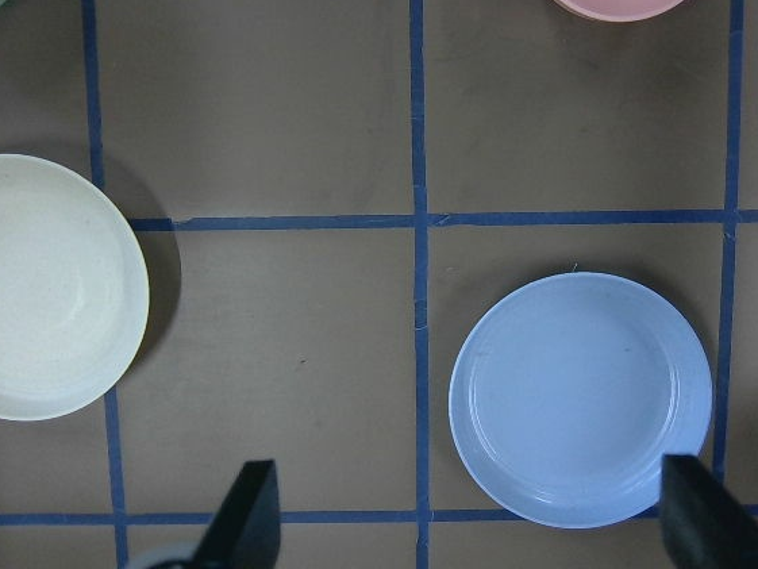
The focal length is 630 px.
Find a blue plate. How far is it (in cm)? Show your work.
Location: (578, 400)
Edges: (492, 499), (665, 299)
Apparent size = √((665 - 492)² + (499 - 299)²) = 264 px
True size ≈ 20.3 cm
Distance = focal length × true size / apparent size = 630 × 20.3 / 264 = 48.4 cm
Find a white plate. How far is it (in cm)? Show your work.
Location: (52, 287)
Edges: (66, 168), (66, 414)
Apparent size = 414 - 168 = 246 px
True size ≈ 18.7 cm
Distance = focal length × true size / apparent size = 630 × 18.7 / 246 = 47.9 cm
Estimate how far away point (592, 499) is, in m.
0.495
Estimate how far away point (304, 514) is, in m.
0.509
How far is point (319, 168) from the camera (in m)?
0.478
